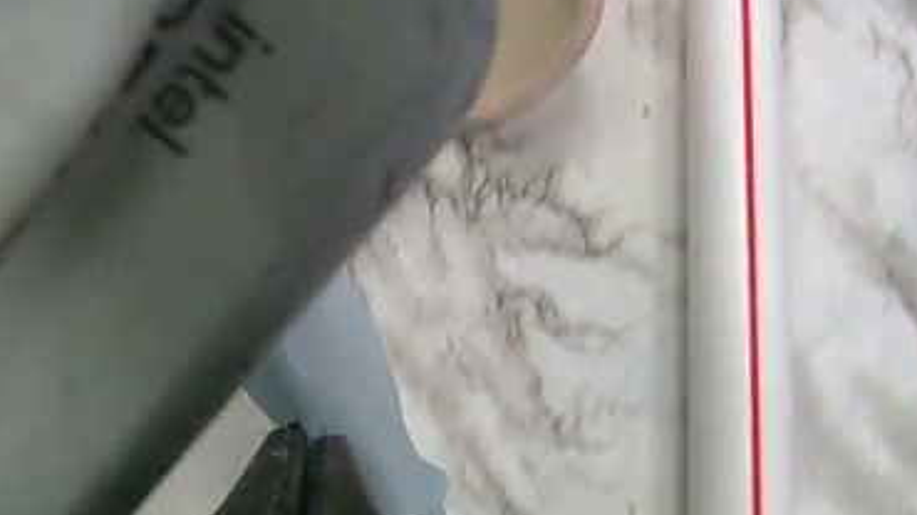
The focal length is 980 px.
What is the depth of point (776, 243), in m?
0.25
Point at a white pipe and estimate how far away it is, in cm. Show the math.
Location: (739, 404)
Opposite edges: (688, 169), (783, 169)
Span in the image = 783 - 688 = 95 px
Physical span: about 2.3 cm
Distance = focal length * physical span / span in the image = 980 * 2.3 / 95 = 23.7 cm
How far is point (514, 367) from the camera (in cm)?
27.2
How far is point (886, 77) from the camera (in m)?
0.28
